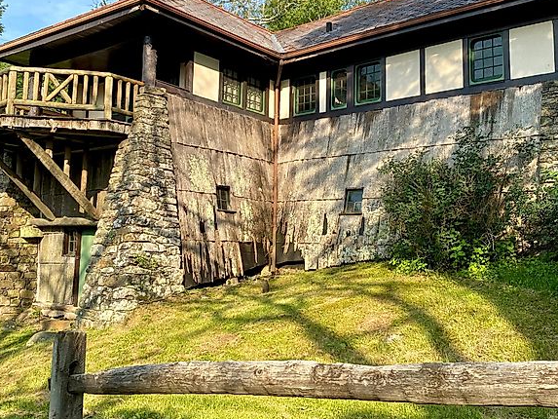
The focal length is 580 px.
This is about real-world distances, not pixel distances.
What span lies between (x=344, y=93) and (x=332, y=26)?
9.25ft

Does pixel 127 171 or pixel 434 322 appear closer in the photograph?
pixel 434 322

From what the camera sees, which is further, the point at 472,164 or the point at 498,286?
the point at 472,164

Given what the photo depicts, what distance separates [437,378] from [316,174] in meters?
12.4

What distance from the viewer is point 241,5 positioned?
29.8 meters

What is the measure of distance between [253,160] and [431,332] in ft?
26.2

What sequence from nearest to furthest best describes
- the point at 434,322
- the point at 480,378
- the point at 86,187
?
the point at 480,378 < the point at 434,322 < the point at 86,187

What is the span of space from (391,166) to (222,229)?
163 inches

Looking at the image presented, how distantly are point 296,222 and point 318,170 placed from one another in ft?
4.79

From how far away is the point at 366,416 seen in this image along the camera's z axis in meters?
6.10

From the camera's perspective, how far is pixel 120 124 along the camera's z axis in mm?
12088

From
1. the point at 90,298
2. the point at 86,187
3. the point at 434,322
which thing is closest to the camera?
the point at 434,322

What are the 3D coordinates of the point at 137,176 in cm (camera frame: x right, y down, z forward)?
(-288, -67, 1193)

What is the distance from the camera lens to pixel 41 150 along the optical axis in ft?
40.1

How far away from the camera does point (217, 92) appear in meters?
14.2

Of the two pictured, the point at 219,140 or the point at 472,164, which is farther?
the point at 219,140

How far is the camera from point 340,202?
562 inches

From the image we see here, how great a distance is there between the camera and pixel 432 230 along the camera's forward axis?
440 inches

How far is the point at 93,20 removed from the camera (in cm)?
1229

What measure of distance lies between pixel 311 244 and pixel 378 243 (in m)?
1.87

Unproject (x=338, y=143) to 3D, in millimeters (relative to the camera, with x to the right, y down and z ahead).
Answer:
(1507, -1670, 14653)

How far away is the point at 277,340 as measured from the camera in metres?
8.54

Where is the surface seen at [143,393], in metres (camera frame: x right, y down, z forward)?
(-0.75, 1.02, 3.29)
